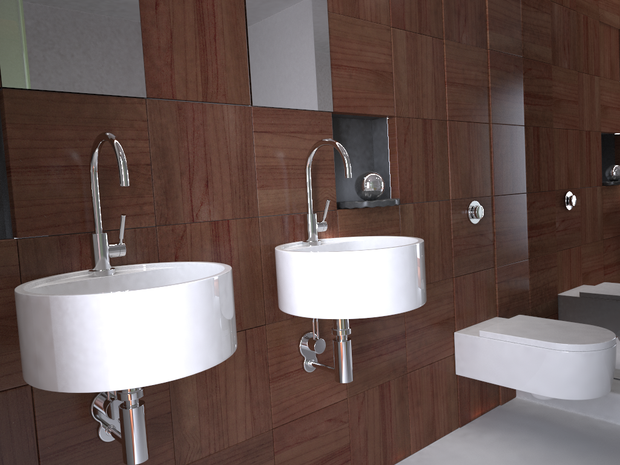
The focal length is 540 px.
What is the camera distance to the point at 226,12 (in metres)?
1.47

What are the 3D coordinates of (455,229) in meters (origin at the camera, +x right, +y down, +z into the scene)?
(0.59, -0.01, 2.19)

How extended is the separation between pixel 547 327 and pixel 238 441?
1.28 metres

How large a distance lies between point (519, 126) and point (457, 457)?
58.7 inches

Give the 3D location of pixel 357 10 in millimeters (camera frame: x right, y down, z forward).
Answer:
(160, -749, 1812)

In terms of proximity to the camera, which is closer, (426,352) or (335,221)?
(335,221)

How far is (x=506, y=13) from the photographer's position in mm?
2413

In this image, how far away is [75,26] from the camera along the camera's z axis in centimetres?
121

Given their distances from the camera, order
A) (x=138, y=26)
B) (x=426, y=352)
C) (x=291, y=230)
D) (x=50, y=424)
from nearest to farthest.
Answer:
(x=50, y=424), (x=138, y=26), (x=291, y=230), (x=426, y=352)

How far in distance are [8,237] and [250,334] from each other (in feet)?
2.20

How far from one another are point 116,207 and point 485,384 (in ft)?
5.89

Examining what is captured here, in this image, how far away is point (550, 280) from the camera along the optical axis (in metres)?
2.52

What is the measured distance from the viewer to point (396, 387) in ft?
6.48

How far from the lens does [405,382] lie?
2009 mm

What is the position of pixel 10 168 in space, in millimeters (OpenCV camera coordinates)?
(-634, -135, 1137)

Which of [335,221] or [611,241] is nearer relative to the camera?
[335,221]

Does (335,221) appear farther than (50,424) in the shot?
Yes

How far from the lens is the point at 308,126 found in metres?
1.67

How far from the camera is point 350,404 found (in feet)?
5.96

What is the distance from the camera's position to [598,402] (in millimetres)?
2246

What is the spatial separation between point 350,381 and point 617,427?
133 centimetres

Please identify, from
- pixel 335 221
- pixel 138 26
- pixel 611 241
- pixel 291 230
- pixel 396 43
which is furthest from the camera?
pixel 611 241

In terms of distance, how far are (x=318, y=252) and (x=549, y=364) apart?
1.10 meters
